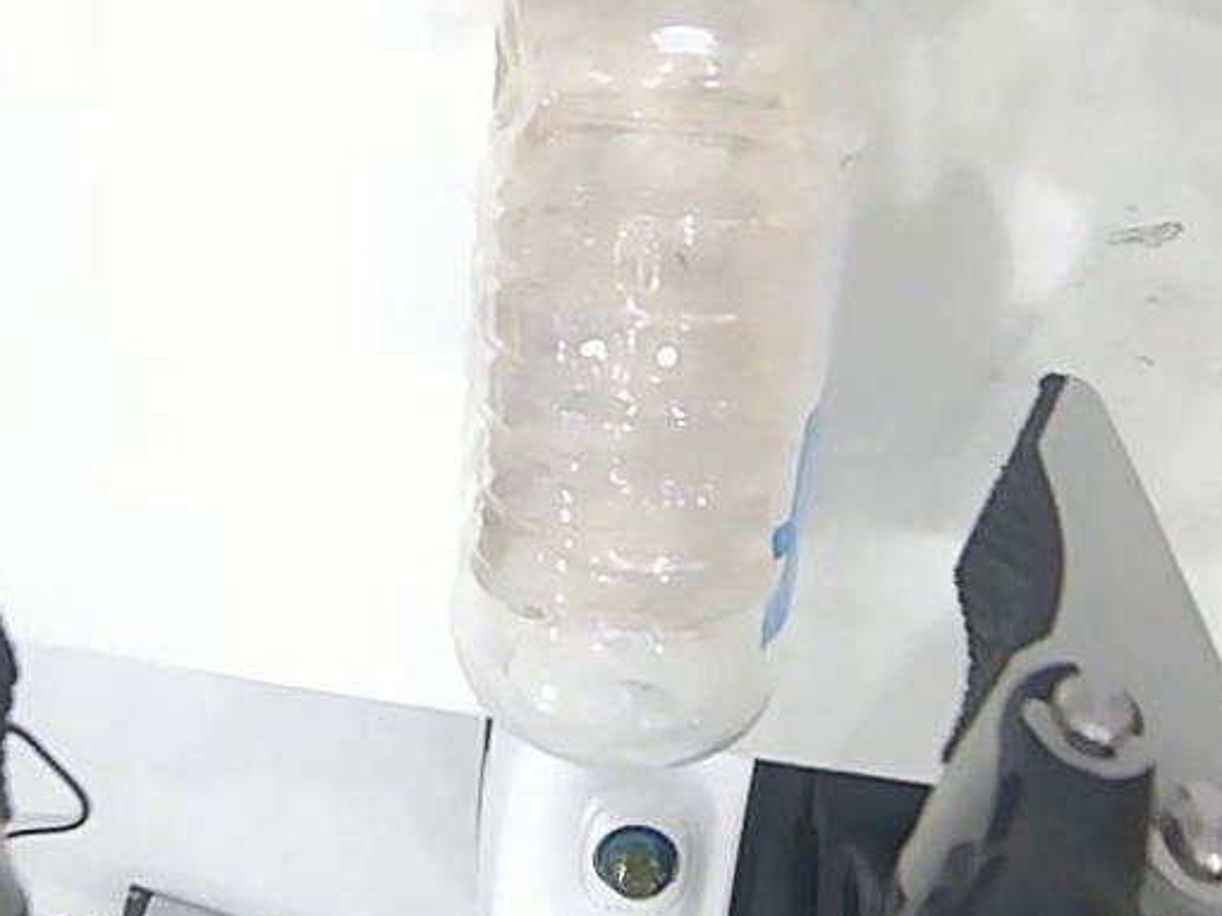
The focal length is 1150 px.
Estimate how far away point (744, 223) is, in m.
0.176
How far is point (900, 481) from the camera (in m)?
0.250
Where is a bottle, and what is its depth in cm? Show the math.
Location: (677, 130)
Edges: (483, 210), (840, 244)
Size in the image = √((840 − 483)² + (244 − 210)²) = 359 px
Actual size ≈ 5.9 cm
Distance from the camera = focal length × actual size / size in the image = 1150 × 5.9 / 359 = 18.9 cm
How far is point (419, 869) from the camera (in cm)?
115.4
